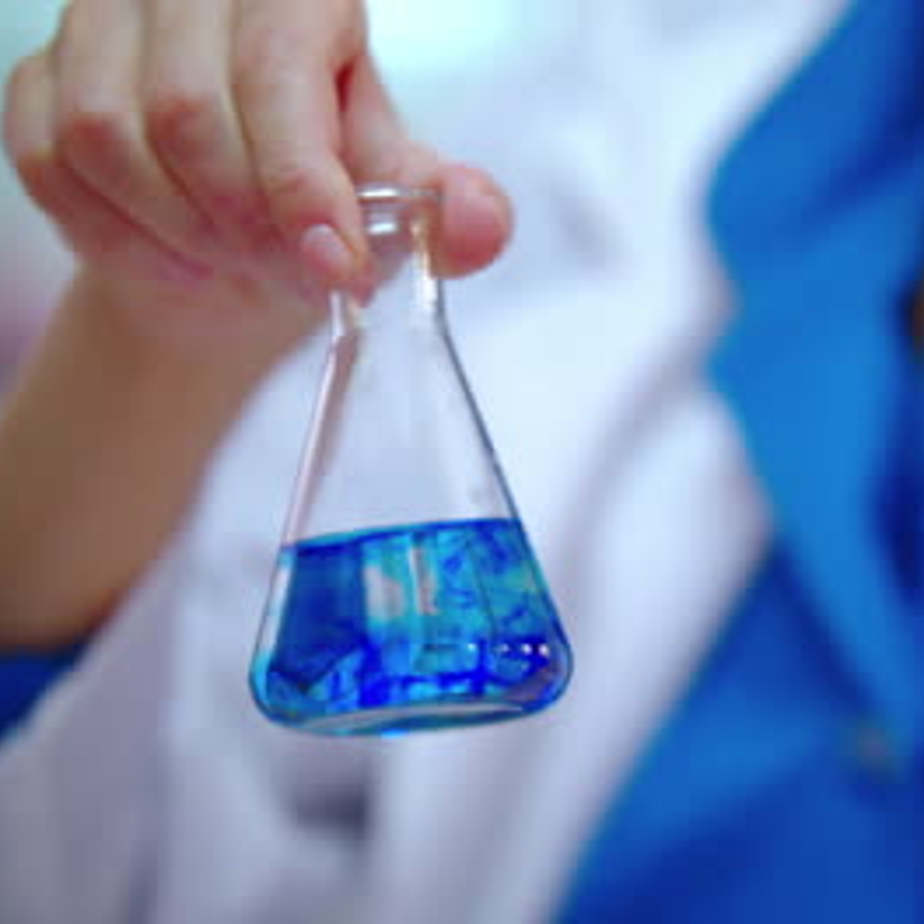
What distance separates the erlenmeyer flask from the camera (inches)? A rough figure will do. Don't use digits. Seventeen inches
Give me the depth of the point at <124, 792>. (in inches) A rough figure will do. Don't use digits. Twenty-four inches
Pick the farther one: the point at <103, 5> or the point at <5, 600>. The point at <5, 600>
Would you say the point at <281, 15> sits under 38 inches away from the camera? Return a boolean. True
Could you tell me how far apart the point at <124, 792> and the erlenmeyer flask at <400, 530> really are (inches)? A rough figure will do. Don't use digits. Nine inches
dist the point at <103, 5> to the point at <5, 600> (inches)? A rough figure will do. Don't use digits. Six inches
